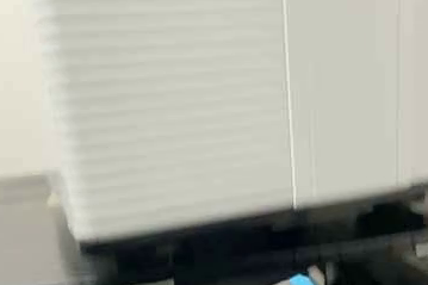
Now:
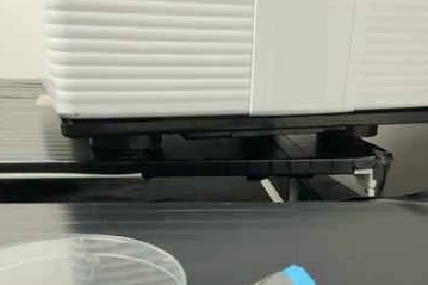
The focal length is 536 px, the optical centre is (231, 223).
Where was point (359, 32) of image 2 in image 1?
[407, 101]
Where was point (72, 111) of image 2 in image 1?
[94, 233]
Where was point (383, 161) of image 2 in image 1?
out of view
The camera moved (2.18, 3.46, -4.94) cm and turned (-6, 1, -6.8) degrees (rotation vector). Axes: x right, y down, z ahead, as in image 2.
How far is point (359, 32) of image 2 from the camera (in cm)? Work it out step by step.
Same point in image 1: (407, 101)
Lens distortion: small
With the camera's turn undone = (407, 101) rotated by (6, -1, 6.8) degrees = (418, 63)
Disparity in x = 418 - 359 = 59 px
Pixels from centre = 418 - 231 = 187 px
Depth = (focal length * move right - pixels from centre * move ahead) / disparity = (536 * 2.18 - 187 * (-4.94)) / 59 = (1168.48 - (-923.78)) / 59 = 2092.26 / 59 = 35.5 cm
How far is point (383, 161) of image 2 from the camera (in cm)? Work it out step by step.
Same point in image 1: out of view, so can't triangulate
Depth ~ 41.4 cm
